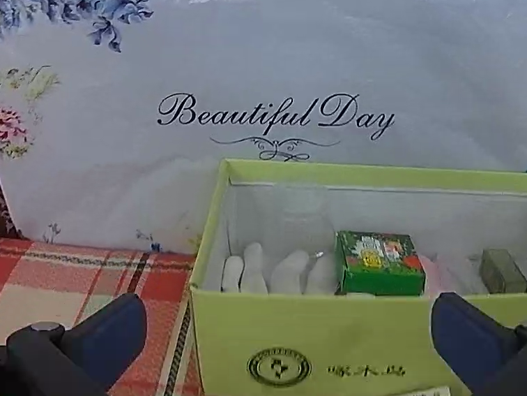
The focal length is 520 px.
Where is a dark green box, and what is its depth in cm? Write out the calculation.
Location: (373, 262)
Opposite edges: (337, 263), (420, 263)
Size in pixels = 420 - 337 = 83 px
Actual size ≈ 6.4 cm
Distance from the camera = focal length * actual size / size in pixels = 520 * 6.4 / 83 = 40.1 cm
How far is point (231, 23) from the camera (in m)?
0.34
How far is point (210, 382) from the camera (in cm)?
28.7
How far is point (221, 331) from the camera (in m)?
0.27
